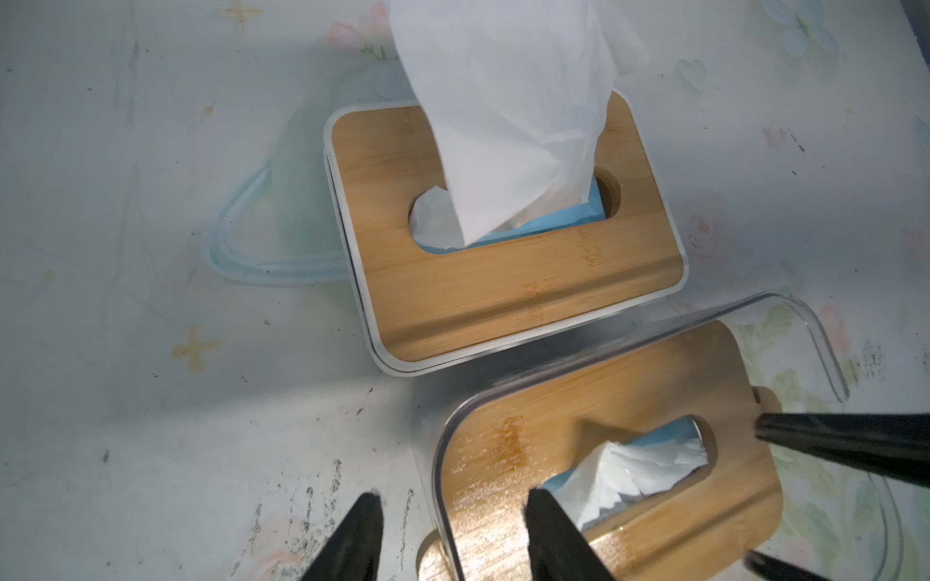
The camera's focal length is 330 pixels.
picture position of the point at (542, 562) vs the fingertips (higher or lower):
lower
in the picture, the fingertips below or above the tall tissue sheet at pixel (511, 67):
below
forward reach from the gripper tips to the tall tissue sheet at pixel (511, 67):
2 inches
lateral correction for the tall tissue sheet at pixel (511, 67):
right
